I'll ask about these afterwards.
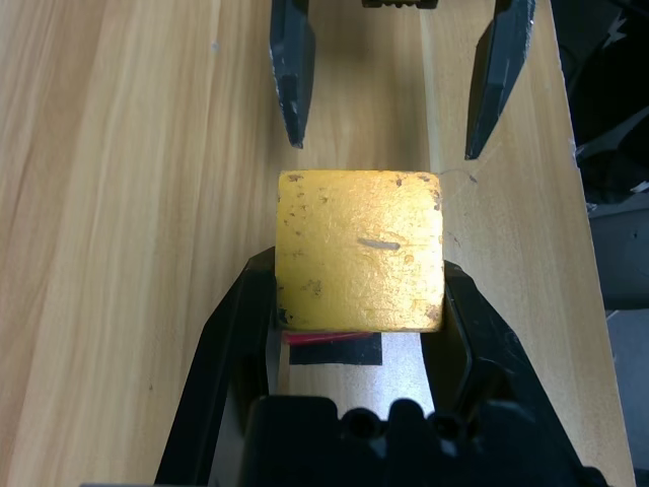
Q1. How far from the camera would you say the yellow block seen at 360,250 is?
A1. Approx. 10.2 cm

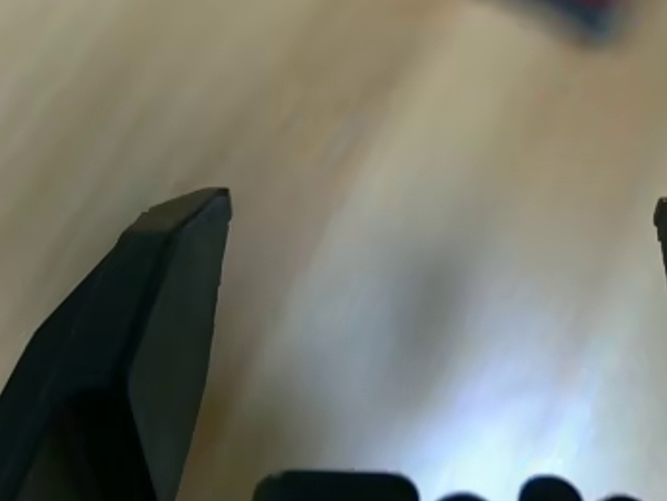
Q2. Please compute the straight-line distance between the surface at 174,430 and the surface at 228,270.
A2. Approx. 11.2 cm

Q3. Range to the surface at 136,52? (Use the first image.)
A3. Approx. 27.1 cm

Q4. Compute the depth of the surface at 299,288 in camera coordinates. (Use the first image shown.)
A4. Approx. 10.2 cm

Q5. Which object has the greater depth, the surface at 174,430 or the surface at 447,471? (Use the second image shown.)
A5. The surface at 447,471

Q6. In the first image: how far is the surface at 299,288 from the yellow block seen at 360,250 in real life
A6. Approx. 1.8 cm

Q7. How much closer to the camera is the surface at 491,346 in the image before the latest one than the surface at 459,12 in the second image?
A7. 14.1 cm

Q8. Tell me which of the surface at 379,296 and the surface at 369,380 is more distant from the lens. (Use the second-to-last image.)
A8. The surface at 369,380

